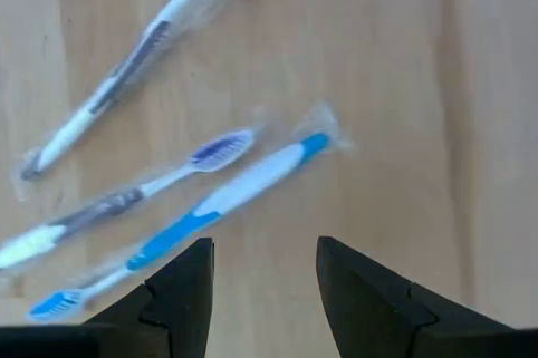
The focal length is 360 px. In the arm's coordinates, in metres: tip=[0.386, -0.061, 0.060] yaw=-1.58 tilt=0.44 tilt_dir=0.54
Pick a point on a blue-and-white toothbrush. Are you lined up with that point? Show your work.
Blue-and-white toothbrush: pixel (265, 173)
Where the gripper would land: (283, 229)
Offset right in the picture ≈ -0.007 m
Offset up in the picture ≈ 0.026 m
Picture right, in the arm's axes = (cos(yaw), sin(yaw)) = (cos(-1.58), sin(-1.58)) = (-0.009, -1.000)
Picture up, in the arm's axes = (-sin(yaw), cos(yaw)) = (1.000, -0.009)
Move = offset right * picture right + offset up * picture up = -0.007 * (-0.009, -1.000) + 0.026 * (1.000, -0.009) = (0.026, 0.007) m
Target = tip + move = (0.386, -0.061) + (0.026, 0.007) = (0.412, -0.054) m
Distance to move = sqrt(0.026^2 + 0.007^2) = 0.027 m
Lined up (within 0.02 m)? 0.027 >= 0.02, so no
